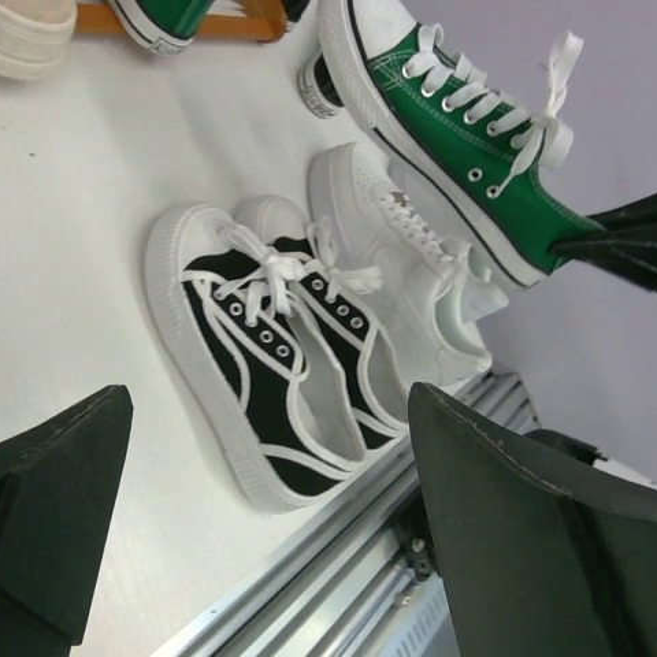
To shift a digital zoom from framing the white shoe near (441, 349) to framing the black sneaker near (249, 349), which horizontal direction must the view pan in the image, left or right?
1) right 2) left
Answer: 2) left
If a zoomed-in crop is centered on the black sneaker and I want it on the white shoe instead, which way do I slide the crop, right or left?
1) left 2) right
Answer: 2) right
